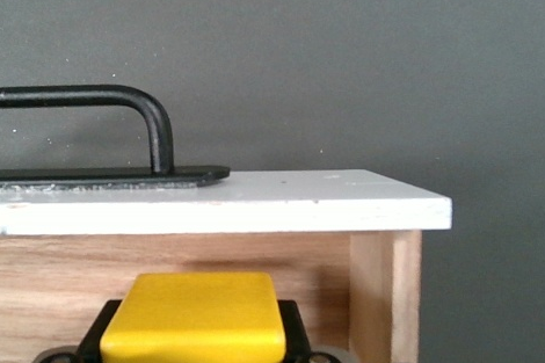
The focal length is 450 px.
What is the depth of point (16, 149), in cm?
30.1
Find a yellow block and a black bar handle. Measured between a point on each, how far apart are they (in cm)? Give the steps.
Yellow block: at (193, 342), depth ≈ 11.8 cm
Black bar handle: at (85, 94), depth ≈ 15.4 cm
Gap across the image ≈ 8.2 cm
Depth gap = 15.4 - 11.8 = 3.6 cm
Total distance = sqrt(gap across the image^2 + depth gap^2) = sqrt(8.2^2 + 3.6^2) = 9.0 cm
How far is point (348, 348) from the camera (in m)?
0.193
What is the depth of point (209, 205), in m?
0.125
